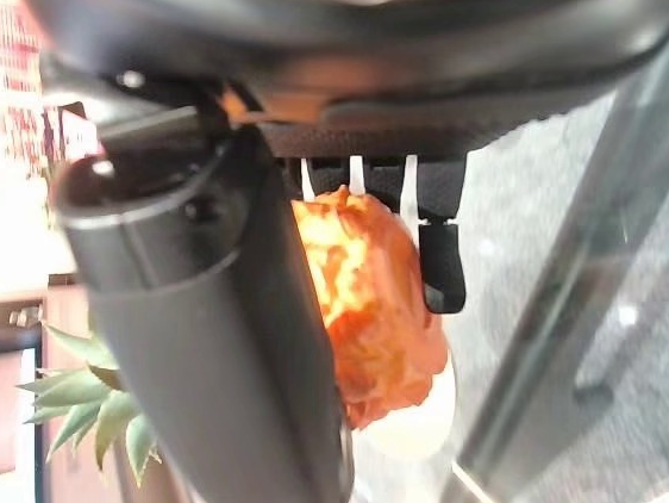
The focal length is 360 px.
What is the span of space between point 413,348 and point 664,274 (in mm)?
213

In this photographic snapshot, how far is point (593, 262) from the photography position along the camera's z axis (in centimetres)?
24.8

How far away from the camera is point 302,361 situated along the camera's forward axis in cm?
6.8

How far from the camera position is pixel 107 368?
15.8 cm

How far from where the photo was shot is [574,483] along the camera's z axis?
0.273m

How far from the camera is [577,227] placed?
0.254 meters

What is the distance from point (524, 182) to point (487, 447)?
24.6cm

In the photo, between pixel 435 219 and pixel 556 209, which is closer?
pixel 435 219

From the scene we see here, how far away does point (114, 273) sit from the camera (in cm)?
5.1

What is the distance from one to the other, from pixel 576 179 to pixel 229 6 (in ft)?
0.918

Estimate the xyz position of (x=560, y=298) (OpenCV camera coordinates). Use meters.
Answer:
(0.171, 0.036, 0.269)

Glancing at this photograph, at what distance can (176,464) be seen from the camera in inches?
2.79

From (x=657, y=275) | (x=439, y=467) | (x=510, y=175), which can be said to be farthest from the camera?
(x=439, y=467)

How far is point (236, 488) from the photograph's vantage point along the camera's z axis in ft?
0.241

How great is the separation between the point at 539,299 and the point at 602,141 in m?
0.122

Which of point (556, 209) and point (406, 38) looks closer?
point (406, 38)

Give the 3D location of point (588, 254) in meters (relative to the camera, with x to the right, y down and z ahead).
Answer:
(0.180, 0.002, 0.250)

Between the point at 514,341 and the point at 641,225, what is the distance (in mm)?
128

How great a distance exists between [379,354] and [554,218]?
0.231 m

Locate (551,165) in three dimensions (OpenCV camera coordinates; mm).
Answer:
(161, -64, 265)

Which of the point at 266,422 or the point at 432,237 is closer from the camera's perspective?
the point at 266,422

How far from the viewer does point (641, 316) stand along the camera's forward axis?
0.228m

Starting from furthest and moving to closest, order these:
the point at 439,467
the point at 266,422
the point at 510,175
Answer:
the point at 439,467 → the point at 510,175 → the point at 266,422
